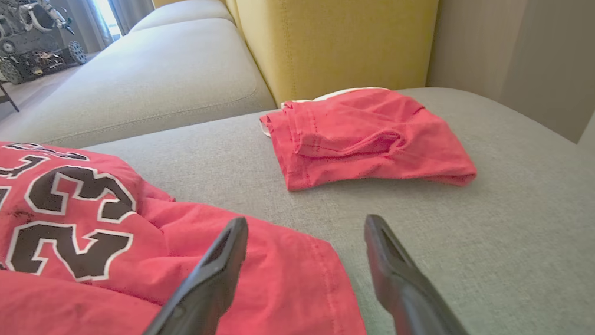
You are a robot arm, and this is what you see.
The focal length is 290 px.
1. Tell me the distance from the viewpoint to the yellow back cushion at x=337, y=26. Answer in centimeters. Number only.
52.0
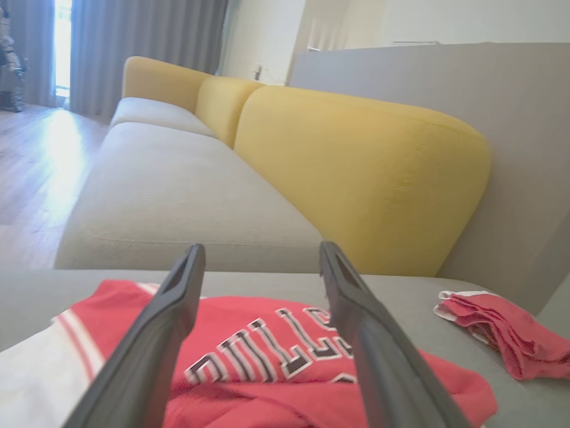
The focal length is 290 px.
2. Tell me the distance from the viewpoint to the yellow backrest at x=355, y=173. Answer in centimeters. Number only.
72.2
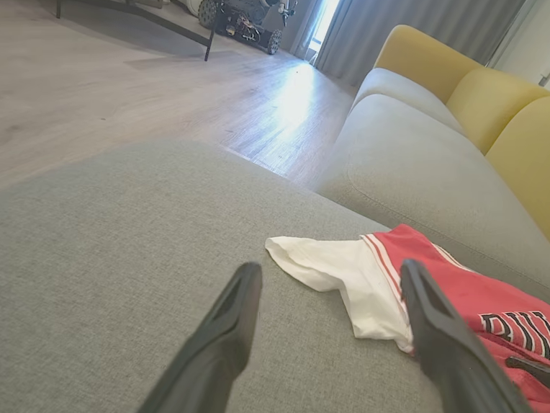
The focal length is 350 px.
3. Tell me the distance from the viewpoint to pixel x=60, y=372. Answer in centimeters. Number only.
18.2
